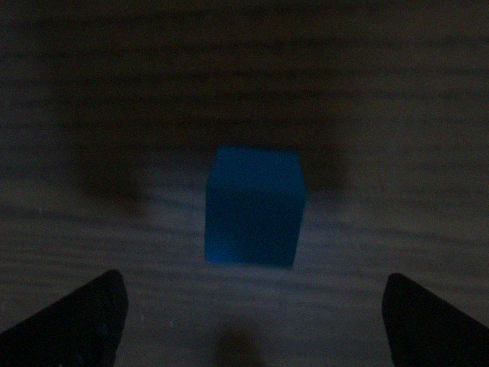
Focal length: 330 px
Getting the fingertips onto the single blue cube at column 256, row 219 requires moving 0 mm to the right, 23 mm up and 3 mm forward.
